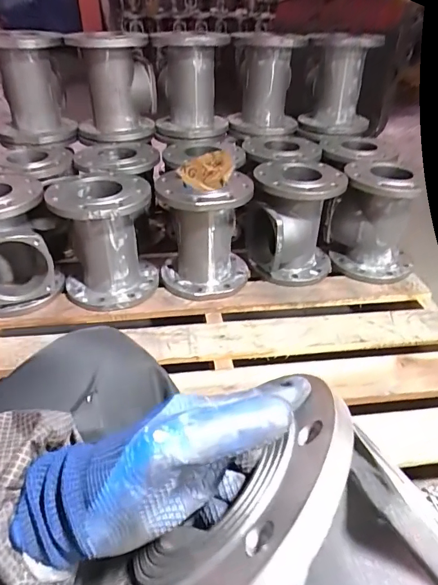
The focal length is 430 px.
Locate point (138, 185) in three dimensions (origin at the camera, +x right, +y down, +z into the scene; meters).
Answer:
(-0.175, -0.233, 0.929)

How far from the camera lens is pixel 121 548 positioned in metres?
0.238

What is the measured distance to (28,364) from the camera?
319 millimetres

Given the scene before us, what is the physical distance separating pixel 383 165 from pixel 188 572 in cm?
99.9

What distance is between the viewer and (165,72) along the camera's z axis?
1156mm

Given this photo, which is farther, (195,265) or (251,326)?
(195,265)

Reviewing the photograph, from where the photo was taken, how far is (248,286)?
1040mm

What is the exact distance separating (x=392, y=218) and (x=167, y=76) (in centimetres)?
70.7

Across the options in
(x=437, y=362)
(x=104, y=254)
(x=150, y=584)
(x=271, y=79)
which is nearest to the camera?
(x=150, y=584)

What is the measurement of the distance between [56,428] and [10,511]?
4.6cm

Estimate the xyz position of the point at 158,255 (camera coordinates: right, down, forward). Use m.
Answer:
(-0.166, -0.103, 1.167)

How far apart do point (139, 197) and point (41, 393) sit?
0.635 metres

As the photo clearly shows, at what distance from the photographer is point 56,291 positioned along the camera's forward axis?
1001 mm

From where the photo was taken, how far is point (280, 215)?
95.6cm

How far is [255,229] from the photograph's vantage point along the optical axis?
3.364 ft

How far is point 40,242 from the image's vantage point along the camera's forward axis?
0.887 m

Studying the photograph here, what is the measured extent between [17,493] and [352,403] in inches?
25.84

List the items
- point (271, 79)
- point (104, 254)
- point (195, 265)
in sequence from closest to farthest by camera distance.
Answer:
point (104, 254) < point (195, 265) < point (271, 79)

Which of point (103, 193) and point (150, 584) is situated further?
point (103, 193)

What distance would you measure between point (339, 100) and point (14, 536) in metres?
1.252

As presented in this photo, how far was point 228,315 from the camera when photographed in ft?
3.229

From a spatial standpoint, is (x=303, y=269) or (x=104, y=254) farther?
(x=303, y=269)

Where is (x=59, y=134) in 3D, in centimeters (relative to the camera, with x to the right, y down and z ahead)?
(-44.4, -44.1, 119.1)
